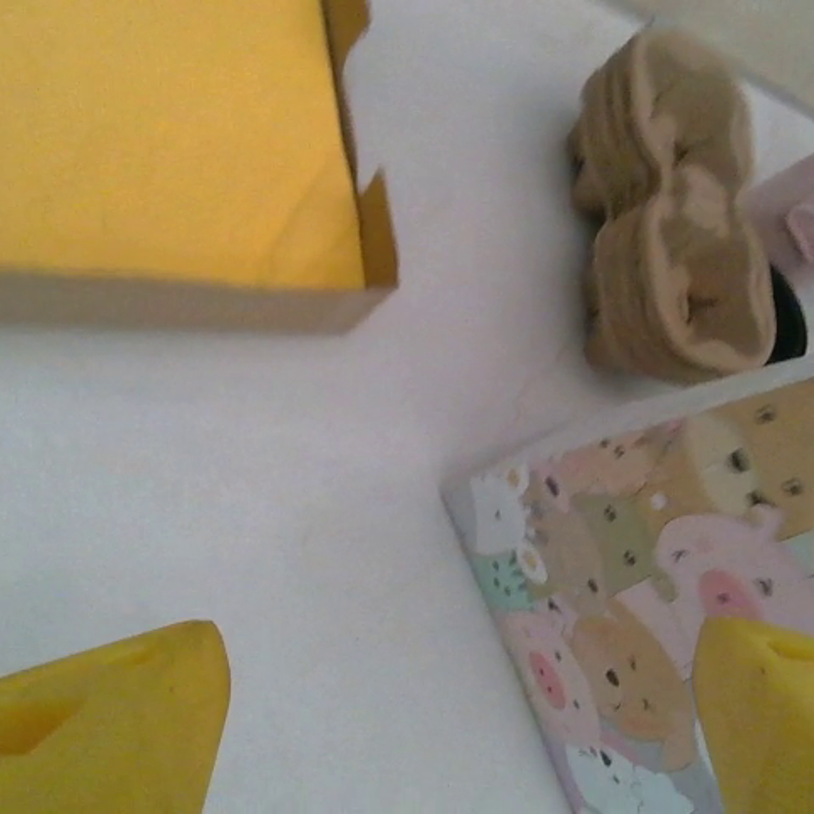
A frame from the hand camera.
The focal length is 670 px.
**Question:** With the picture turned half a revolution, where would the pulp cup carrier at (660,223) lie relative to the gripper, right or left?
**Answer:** left

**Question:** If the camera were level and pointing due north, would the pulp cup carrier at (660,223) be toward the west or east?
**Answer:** east

